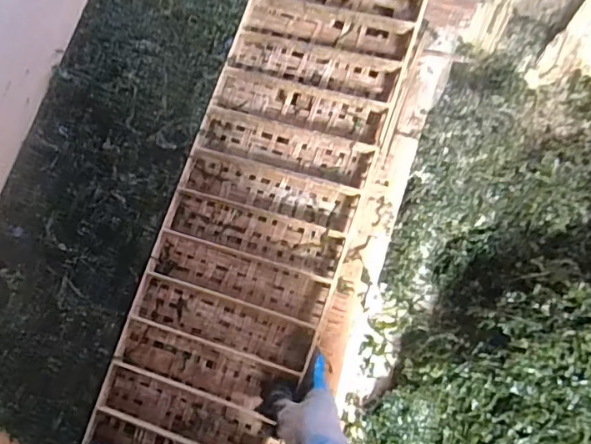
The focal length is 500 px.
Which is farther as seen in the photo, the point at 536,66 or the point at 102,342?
the point at 536,66

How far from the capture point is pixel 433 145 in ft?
2.54

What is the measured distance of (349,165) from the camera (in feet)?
2.23

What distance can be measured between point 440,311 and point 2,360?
0.59 metres

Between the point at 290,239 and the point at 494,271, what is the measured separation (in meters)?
0.30

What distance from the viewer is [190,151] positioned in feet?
2.19

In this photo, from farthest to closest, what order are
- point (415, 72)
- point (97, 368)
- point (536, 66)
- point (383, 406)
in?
1. point (536, 66)
2. point (415, 72)
3. point (383, 406)
4. point (97, 368)

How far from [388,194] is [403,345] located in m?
0.21

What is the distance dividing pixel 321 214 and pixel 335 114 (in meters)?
0.14

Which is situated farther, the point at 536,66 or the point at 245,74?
the point at 536,66

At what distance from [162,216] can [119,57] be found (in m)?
0.24

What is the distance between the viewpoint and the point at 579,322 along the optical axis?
0.62 m

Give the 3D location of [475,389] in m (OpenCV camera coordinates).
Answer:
(0.222, 0.210, 0.636)

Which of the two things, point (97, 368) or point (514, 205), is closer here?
point (97, 368)

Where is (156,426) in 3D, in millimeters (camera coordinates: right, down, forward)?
(-176, 258, 591)

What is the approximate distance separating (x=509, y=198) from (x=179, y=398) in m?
0.55

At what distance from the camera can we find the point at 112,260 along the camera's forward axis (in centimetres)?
62.3

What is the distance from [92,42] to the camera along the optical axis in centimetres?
70.5

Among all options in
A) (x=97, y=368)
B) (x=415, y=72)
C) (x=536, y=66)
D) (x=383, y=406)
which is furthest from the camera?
(x=536, y=66)

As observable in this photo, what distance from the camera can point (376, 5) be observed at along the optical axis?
75.9 centimetres

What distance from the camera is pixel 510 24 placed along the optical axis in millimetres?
904

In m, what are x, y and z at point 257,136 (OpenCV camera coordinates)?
(-0.054, -0.113, 0.696)

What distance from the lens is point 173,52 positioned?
0.71 m
